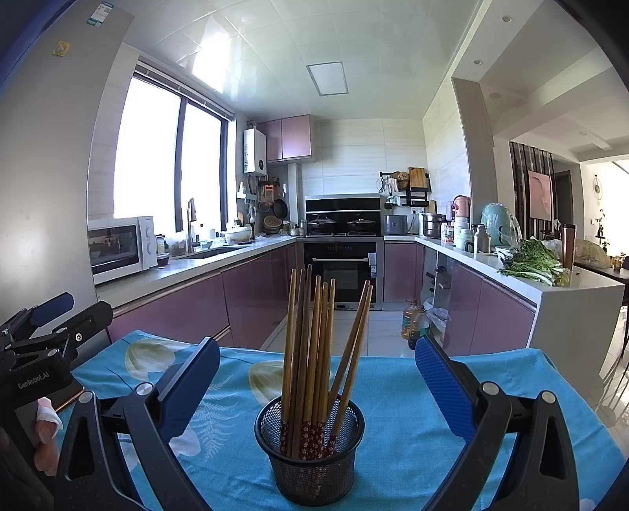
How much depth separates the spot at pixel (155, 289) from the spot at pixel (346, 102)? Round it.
approximately 1.4 m

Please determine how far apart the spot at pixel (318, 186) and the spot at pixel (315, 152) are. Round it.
approximately 0.5 m

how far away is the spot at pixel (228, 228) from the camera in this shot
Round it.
approximately 2.4 m

